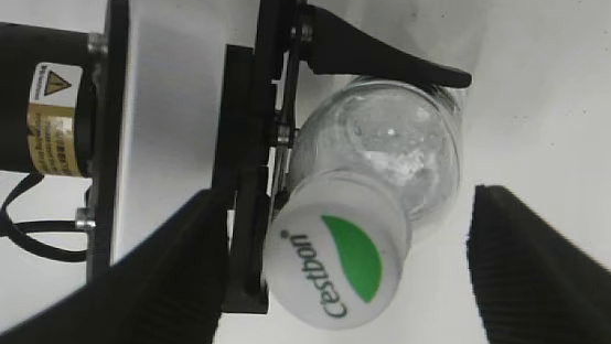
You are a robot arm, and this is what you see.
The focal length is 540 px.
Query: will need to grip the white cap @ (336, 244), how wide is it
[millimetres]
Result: 28
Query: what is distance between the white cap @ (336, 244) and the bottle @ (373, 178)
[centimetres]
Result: 1.9
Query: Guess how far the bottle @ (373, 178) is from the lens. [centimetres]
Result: 12.2
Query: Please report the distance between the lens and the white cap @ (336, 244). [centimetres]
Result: 10.9
